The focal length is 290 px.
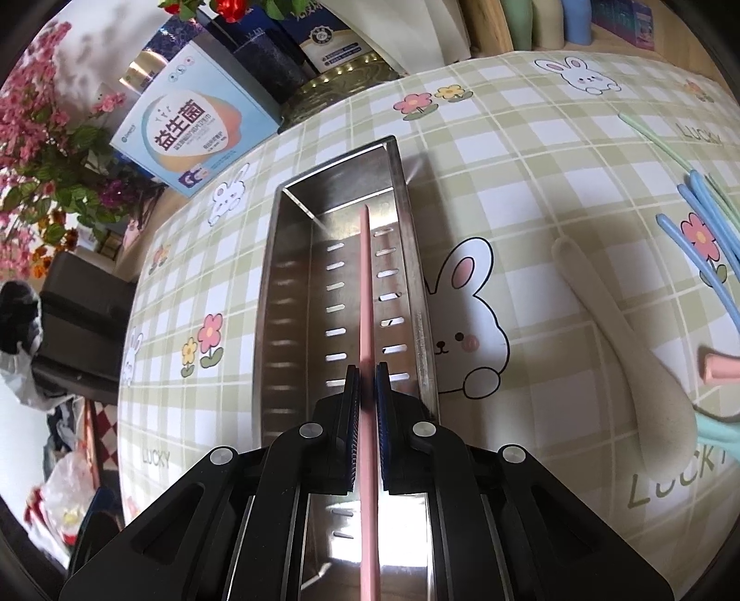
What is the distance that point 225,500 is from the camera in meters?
0.05

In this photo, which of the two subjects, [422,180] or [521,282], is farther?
[422,180]

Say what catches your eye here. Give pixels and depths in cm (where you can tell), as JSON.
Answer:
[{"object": "cream spoon", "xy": [615, 324]}, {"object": "long shiny metal tray", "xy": [278, 259], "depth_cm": 17.5}, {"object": "pink chopstick", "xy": [366, 278], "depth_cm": 15.3}]

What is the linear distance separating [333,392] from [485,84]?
0.31 metres

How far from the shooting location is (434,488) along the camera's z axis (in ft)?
0.19

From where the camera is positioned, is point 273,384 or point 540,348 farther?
point 273,384

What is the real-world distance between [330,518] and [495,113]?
1.051 feet

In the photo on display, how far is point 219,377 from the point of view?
215 mm

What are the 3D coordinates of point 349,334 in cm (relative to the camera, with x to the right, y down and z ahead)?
(-0.9, 1.6, 17.2)

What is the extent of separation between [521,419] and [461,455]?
0.07m

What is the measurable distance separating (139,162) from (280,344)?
0.54 m

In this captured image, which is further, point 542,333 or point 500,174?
point 500,174

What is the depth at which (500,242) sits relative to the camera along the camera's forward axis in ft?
0.49

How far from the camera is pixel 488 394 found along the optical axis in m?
0.13

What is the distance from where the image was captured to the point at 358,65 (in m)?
0.38

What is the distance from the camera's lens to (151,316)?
330mm

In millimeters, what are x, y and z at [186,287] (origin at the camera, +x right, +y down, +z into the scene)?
(-214, -23, 295)

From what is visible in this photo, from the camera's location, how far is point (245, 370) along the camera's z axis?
20.2 cm
